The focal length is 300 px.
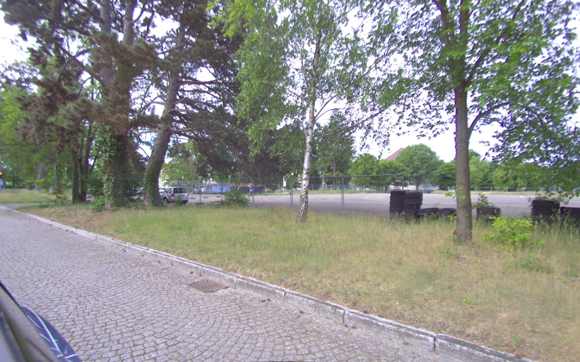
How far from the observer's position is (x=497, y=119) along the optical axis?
6.29 m

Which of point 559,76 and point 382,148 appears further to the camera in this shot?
point 382,148

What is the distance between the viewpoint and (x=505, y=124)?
7.31 m

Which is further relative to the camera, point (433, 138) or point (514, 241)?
point (433, 138)

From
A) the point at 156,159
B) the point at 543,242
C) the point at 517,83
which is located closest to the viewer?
the point at 517,83

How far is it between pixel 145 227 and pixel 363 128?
7727 mm

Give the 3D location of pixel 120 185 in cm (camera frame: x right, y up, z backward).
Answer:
(-784, -25, -1429)

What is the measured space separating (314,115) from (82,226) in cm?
912

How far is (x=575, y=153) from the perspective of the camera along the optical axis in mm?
7991

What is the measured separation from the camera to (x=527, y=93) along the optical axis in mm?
4141

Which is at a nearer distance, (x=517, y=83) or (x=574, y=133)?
(x=517, y=83)

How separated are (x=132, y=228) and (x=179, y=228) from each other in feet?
5.04

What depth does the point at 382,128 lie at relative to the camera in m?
9.50

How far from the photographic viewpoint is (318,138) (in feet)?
33.0

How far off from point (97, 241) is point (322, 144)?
25.5ft

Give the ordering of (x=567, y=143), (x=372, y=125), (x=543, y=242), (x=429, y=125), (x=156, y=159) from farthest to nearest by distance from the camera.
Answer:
(x=156, y=159)
(x=372, y=125)
(x=567, y=143)
(x=429, y=125)
(x=543, y=242)

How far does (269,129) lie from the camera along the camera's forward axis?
374 inches

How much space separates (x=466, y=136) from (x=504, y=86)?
204cm

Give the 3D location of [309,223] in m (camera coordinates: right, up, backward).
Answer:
(0.77, -1.36, -9.55)

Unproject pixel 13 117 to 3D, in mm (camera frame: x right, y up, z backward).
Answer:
(-16328, 3652, -18113)

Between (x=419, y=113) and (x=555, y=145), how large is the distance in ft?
12.8

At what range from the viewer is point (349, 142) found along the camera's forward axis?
10.4 meters

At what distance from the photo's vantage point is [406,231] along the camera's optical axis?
8436mm
